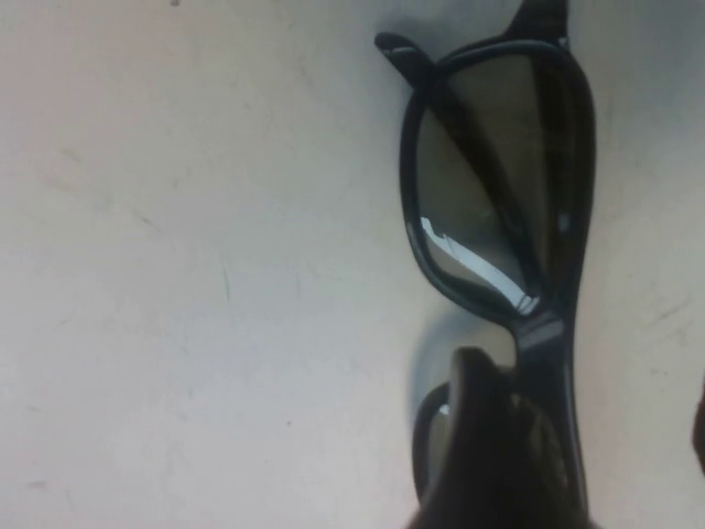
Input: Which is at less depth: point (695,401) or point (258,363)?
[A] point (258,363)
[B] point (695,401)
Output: [B] point (695,401)
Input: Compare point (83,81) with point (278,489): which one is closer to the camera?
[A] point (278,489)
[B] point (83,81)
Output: [B] point (83,81)
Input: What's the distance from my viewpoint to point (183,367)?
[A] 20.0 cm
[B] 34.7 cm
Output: [A] 20.0 cm
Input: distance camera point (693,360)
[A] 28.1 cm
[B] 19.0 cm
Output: [B] 19.0 cm
